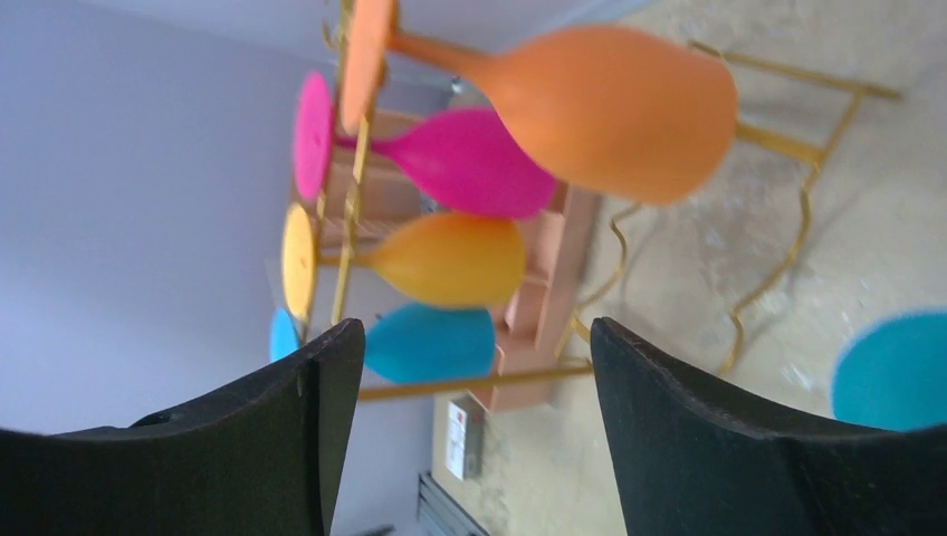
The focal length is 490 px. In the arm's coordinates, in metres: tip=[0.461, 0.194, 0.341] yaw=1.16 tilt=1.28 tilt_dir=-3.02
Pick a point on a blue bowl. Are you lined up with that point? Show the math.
Blue bowl: pixel (889, 384)
Spot straight below the gripper: (904, 318)
Offset right in the picture ~ 0.050 m (measured in the arm's xy plane; from this camera angle, the point appears left of the landing spot)
Offset up in the picture ~ -0.024 m
Picture right, in the arm's axes = (cos(yaw), sin(yaw)) = (cos(1.16), sin(1.16)) = (0.399, 0.917)
Picture up, in the arm's axes = (-sin(yaw), cos(yaw)) = (-0.917, 0.399)
Move = offset right * picture right + offset up * picture up = 0.050 * (0.399, 0.917) + (-0.024) * (-0.917, 0.399) = (0.042, 0.036) m
Goal = tip + move = (0.461, 0.194) + (0.042, 0.036) = (0.503, 0.230) m
Distance to move = sqrt(0.042**2 + 0.036**2) = 0.055 m
Lined up (within 0.02 m)? 0.055 >= 0.02, so no
